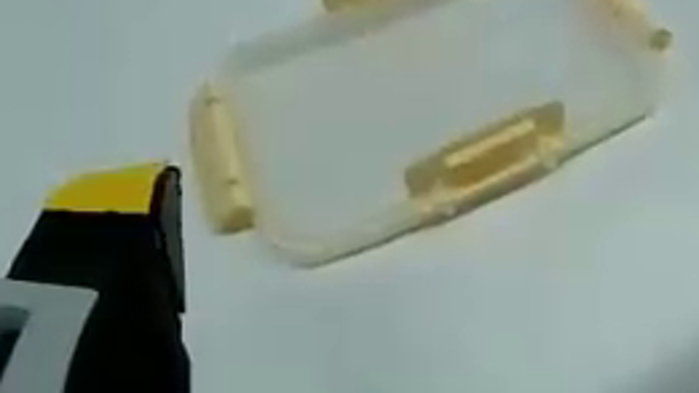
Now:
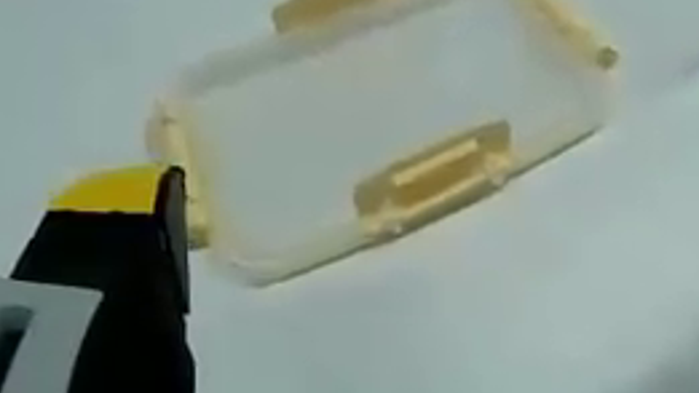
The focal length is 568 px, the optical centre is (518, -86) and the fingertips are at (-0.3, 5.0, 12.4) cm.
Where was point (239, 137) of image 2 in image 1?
[283, 119]
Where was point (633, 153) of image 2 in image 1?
[686, 137]
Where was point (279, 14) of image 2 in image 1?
out of view
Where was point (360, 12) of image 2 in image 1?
out of view
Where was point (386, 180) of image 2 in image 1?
[439, 161]
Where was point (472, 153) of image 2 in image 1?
[527, 135]
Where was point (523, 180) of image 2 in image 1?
[576, 162]
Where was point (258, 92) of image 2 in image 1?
[305, 73]
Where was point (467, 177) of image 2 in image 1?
[519, 160]
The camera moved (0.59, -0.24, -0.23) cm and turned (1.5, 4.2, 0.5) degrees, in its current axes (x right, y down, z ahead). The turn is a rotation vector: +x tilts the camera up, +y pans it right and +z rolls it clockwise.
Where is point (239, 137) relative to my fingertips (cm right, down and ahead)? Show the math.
Same point in image 1: (283, 119)
Lens distortion: too large to triangulate
Depth by eye ~ 20.3 cm
Right of the camera ~ -11.6 cm
Down from the camera ~ 9.3 cm
From the fingertips = (right, down, depth) - fingertips = (-11.6, 9.3, 20.3) - (-0.3, 5.0, 12.4) = (-11.3, 4.3, 7.9) cm
Between the fingers? no
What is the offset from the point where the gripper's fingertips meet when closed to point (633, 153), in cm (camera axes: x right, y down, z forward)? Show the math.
Same point in image 1: (686, 137)
Lens distortion: too large to triangulate
Depth by eye ~ 21.0 cm
Right of the camera ~ 4.6 cm
Down from the camera ~ 9.6 cm
From the fingertips = (right, down, depth) - fingertips = (4.6, 9.6, 21.0) - (-0.3, 5.0, 12.4) = (4.9, 4.6, 8.6) cm
Between the fingers? no
